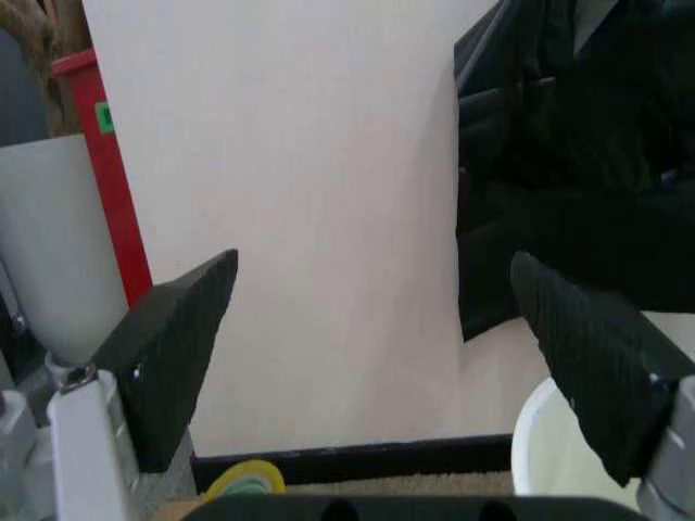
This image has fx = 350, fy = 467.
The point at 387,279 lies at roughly 20.3 in from the camera.
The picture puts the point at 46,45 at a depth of 30.6 in.
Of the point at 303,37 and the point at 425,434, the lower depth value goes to the point at 303,37.
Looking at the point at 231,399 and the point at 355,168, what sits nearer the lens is the point at 355,168.
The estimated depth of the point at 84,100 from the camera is 24.6 in.
